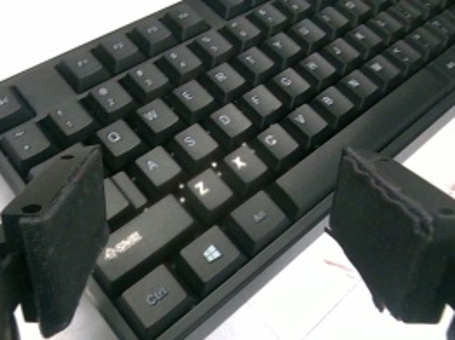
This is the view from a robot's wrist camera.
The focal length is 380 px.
**Question:** Can I get the width of the Ctrl key at 155,300? Answer in centimeters. Round it. Tell me briefly.
**Answer:** 2cm wide.

**Question:** How far away from the viewer does the keyboard at 223,96 sit? Answer in centimeters. Round it. Tell me briefly.
**Answer:** Approximately 16cm.

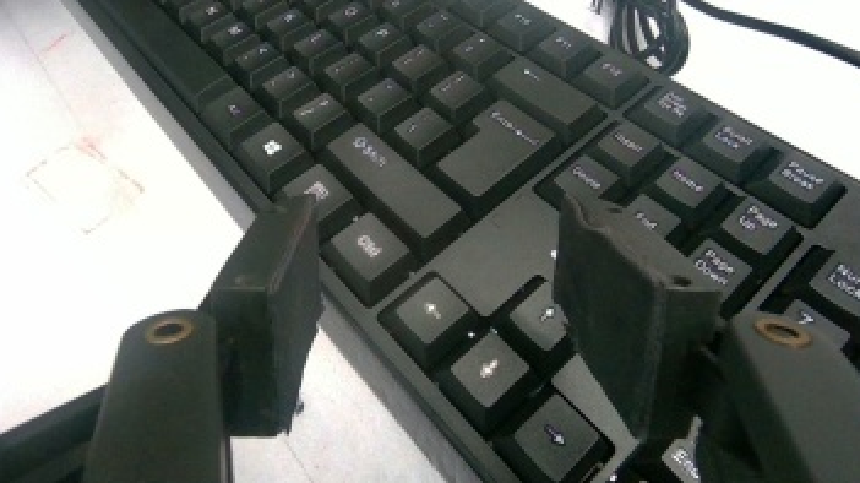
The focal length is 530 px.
**Question:** How far away from the viewer does the Ctrl key at 368,256 sit? Answer in centimeters. Round it. Tell me briefly.
**Answer:** Approximately 14cm.

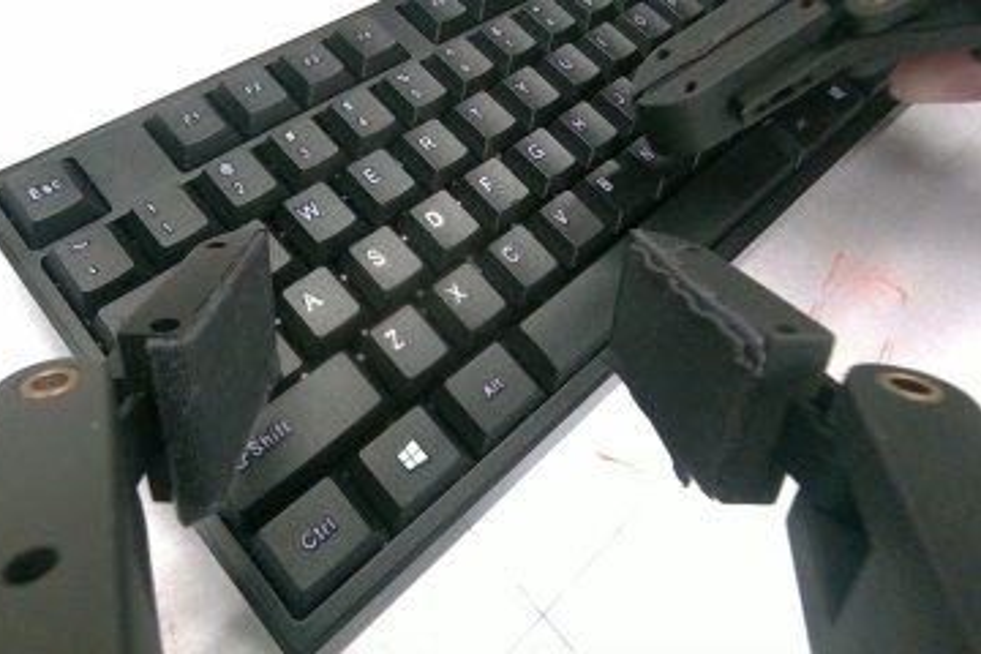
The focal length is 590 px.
**Question:** How far away from the viewer does the keyboard at 421,140 sit? Answer in centimeters. Round it. Tell me briefly.
**Answer:** Approximately 15cm.

